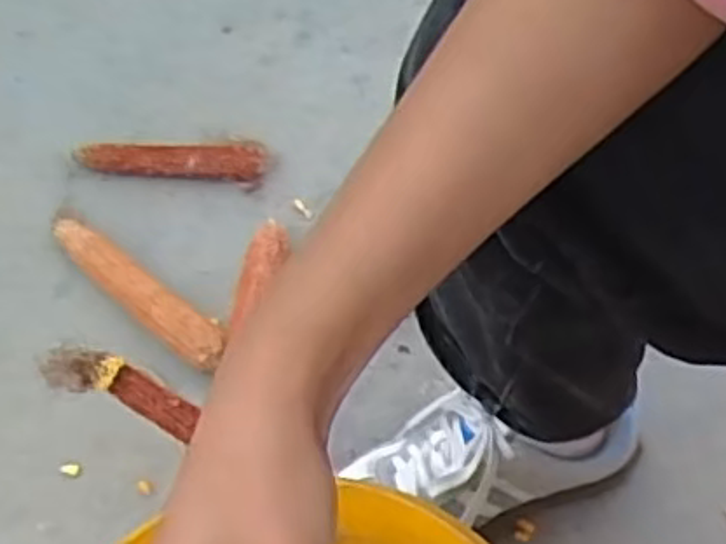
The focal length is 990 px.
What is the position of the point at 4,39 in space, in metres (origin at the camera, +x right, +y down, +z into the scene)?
(-0.360, -0.234, 1.007)

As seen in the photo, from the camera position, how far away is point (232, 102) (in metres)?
0.976

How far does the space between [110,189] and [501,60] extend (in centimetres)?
68.1

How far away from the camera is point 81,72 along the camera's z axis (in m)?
0.982

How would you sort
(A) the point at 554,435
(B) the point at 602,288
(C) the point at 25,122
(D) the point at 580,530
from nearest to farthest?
1. (B) the point at 602,288
2. (A) the point at 554,435
3. (D) the point at 580,530
4. (C) the point at 25,122

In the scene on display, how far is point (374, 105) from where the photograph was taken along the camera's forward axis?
3.060 feet

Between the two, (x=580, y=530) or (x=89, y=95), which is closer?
(x=580, y=530)

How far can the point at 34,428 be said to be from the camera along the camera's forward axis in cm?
80.1

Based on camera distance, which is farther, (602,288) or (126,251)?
(126,251)

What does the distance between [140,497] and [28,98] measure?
0.419m

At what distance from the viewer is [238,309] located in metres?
0.806

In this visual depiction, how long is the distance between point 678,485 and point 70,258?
1.774 feet

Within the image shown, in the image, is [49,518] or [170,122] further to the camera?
[170,122]

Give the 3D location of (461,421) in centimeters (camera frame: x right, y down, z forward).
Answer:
(6.7, 10.2, 67.0)

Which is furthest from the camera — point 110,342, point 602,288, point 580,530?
point 110,342

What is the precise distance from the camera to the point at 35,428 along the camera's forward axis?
0.801 metres

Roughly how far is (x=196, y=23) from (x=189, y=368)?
40.2 centimetres

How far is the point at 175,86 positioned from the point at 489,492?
1.750ft

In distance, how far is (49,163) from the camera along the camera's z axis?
921 millimetres

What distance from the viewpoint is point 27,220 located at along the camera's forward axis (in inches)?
35.48

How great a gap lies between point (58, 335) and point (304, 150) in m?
0.274

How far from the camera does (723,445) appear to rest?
0.743 metres

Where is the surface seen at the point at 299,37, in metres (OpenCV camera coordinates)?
(-0.065, -0.240, 1.014)
